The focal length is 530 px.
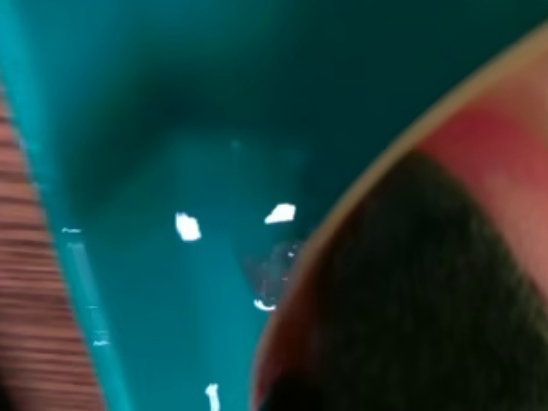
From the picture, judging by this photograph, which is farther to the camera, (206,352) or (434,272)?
(206,352)

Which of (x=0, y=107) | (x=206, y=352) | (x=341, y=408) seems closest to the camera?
(x=341, y=408)

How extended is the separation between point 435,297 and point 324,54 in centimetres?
4.0

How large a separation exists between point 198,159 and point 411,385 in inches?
2.01

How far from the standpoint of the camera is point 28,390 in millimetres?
139

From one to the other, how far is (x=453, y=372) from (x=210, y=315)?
0.056 meters

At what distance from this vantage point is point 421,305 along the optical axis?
7.5cm

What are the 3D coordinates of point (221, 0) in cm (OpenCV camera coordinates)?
(-0.8, -3.0, 7.8)

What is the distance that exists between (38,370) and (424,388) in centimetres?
9.9

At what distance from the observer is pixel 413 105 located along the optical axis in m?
0.085

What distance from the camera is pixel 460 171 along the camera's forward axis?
0.270 feet

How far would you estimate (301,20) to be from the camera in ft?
0.258

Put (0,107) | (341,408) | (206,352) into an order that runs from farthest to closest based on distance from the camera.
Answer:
1. (206,352)
2. (0,107)
3. (341,408)

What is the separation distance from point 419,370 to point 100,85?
64 millimetres

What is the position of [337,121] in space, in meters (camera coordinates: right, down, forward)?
(0.011, -0.014, 0.087)

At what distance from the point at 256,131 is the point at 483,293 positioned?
0.045 metres

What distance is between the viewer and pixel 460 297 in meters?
0.075

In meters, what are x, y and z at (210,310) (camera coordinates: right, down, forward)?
(-0.013, 0.022, 0.114)

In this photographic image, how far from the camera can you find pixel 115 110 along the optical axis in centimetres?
8.9

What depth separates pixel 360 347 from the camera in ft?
0.244

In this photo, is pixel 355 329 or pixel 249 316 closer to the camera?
pixel 355 329

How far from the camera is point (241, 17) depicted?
0.261 ft
